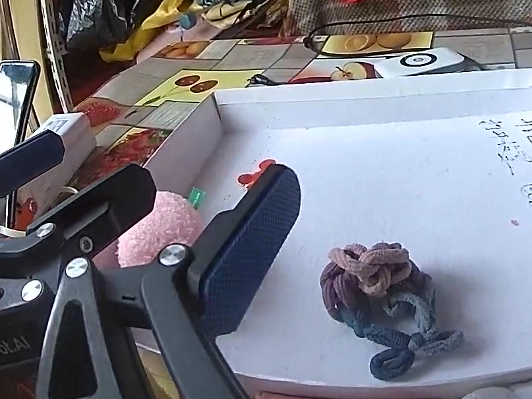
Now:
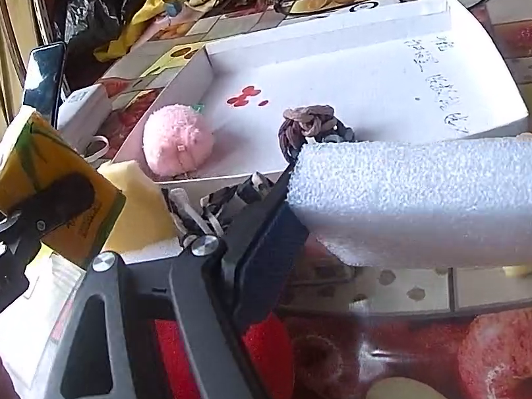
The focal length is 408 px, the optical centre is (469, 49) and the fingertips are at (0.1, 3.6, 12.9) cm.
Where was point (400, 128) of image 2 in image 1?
[499, 275]
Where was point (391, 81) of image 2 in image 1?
[473, 188]
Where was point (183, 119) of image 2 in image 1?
[175, 221]
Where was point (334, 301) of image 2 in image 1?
out of view
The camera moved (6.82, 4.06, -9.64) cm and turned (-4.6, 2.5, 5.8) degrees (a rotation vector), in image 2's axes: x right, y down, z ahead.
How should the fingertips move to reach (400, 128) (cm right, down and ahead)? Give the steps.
In image 1: (499, 275)
Lens distortion: too large to triangulate
Estimated depth: about 29.4 cm
Right of the camera: about -5.1 cm
Down from the camera: about 5.9 cm
Offset = (right, down, depth) - fingertips = (-5.1, 5.9, 29.4) - (0.1, 3.6, 12.9) = (-5.2, 2.3, 16.5) cm
Would the fingertips close on that exact spot? no
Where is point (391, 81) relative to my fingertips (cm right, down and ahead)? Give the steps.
In image 1: (473, 188)
Lens distortion: small
Without the rotation = (473, 188) rotated by (4.6, -2.5, -5.8) degrees = (467, 152)
Disparity in x = 467 - 391 = 76 px
Pixels from centre = 467 - 469 = -2 px
Depth = (focal length * move right - pixels from centre * move ahead) / disparity = (408 * 6.82 - (-2) * (-9.64)) / 76 = (2782.56 - 19.28) / 76 = 2763.28 / 76 = 36.4 cm
Right of the camera: about -7.1 cm
Down from the camera: about 2.9 cm
Offset = (right, down, depth) - fingertips = (-7.1, 2.9, 36.4) - (0.1, 3.6, 12.9) = (-7.2, -0.7, 23.5) cm
Would the fingertips close on that exact spot? no
